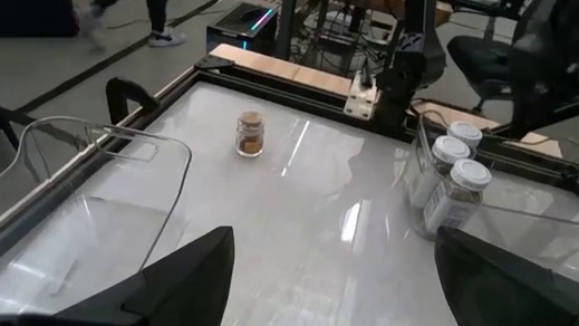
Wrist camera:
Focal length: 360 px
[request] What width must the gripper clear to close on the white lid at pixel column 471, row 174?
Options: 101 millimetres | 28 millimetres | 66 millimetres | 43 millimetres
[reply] 43 millimetres
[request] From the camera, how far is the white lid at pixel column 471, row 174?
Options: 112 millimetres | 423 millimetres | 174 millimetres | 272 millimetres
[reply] 423 millimetres
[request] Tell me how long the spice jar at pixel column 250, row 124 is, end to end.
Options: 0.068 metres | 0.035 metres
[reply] 0.068 metres
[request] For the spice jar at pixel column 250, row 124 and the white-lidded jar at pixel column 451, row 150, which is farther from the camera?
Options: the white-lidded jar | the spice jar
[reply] the spice jar
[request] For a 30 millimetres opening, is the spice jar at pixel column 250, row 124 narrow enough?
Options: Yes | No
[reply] No
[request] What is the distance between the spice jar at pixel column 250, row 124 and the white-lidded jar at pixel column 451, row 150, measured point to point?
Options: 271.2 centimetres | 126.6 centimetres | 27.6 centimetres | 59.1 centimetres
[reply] 27.6 centimetres
